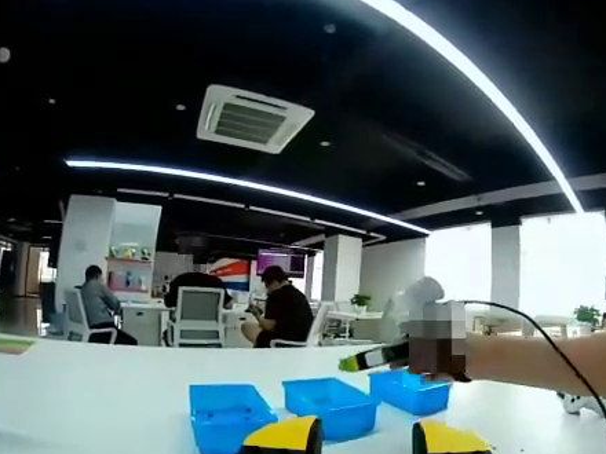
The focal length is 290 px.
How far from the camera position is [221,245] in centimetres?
554.0

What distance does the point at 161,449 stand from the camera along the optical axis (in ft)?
0.932

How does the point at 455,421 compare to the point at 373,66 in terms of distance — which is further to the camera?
the point at 373,66

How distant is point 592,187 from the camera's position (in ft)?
7.930

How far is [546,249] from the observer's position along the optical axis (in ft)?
11.621

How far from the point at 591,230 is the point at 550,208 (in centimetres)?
82.8

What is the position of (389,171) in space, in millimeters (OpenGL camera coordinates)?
(1122, 783, -3776)

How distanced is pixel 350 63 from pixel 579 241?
427.4 centimetres

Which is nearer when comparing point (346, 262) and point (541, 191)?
point (541, 191)

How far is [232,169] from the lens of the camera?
394.8 cm

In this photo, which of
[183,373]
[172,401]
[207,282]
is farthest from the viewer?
[207,282]

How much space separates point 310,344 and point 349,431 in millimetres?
1952

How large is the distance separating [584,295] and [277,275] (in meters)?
4.440

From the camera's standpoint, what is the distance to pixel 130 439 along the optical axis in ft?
0.947

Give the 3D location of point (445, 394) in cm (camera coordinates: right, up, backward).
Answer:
(29.0, -34.1, -47.5)

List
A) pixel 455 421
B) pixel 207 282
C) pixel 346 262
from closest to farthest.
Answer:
pixel 455 421 < pixel 207 282 < pixel 346 262

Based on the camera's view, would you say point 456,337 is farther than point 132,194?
No

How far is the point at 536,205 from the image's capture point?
369.3cm

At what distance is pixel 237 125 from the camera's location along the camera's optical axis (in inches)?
102.13

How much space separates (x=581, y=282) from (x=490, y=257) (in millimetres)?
1732

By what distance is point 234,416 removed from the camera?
42.6cm

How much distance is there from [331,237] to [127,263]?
3746 mm

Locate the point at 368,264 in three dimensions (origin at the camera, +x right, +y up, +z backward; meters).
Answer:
(1.380, -0.794, -5.999)
